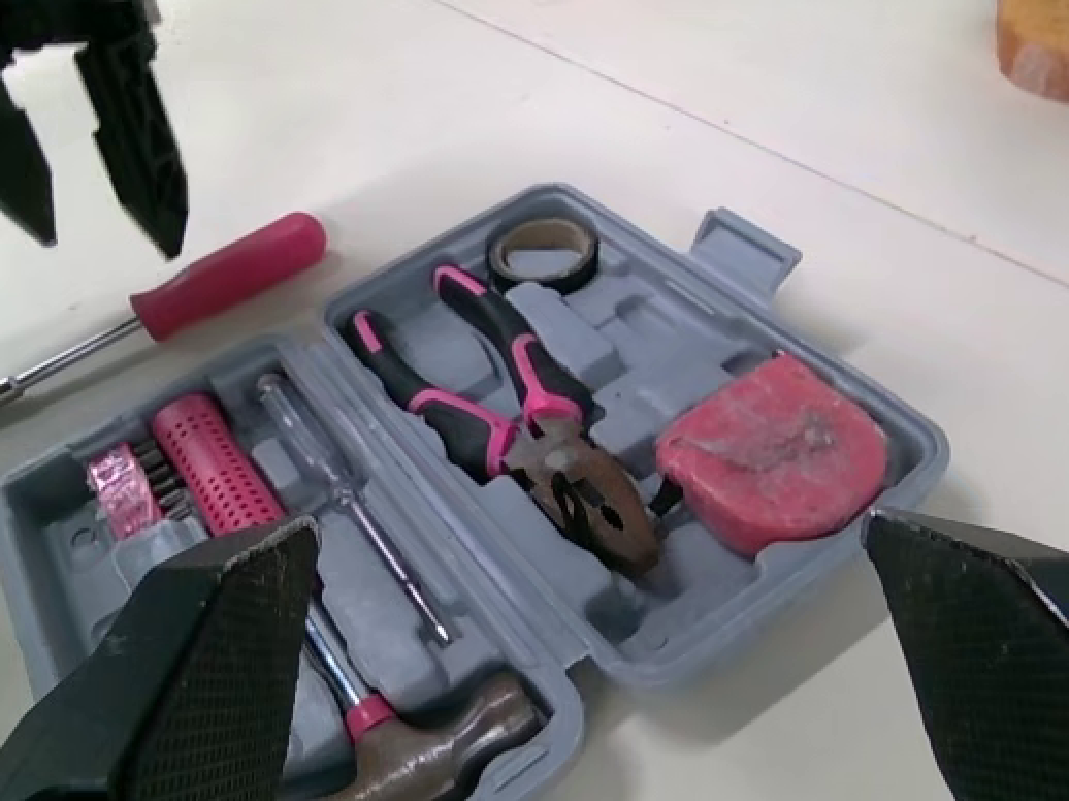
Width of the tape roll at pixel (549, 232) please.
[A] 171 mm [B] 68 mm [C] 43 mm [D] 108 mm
C

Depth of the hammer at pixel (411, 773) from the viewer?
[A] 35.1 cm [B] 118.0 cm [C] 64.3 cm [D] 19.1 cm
D

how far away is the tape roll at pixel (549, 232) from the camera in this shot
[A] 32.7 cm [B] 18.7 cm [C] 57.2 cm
A

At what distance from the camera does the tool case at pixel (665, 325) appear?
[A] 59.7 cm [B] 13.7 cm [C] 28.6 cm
C

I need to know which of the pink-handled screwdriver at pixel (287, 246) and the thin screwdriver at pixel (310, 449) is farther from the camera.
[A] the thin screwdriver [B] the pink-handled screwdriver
B

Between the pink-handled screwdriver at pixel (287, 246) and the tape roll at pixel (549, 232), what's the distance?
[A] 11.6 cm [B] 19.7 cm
A

